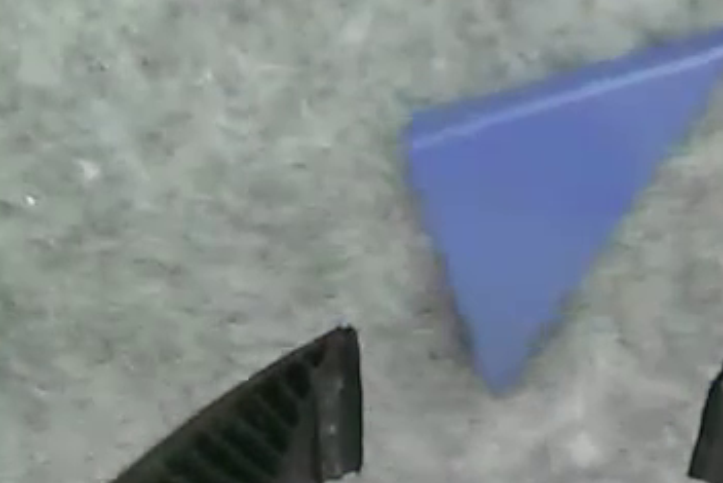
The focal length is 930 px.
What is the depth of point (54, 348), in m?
0.149
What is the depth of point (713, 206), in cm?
15.2
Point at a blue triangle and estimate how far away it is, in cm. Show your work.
Position in the image: (557, 186)
Endpoints: (458, 101), (622, 214)
Size in the image = sqrt((622 - 458)**2 + (214 - 101)**2) = 199 px
Physical size ~ 3.2 cm
Distance = focal length * physical size / size in the image = 930 * 3.2 / 199 = 15.0 cm
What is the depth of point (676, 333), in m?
0.163
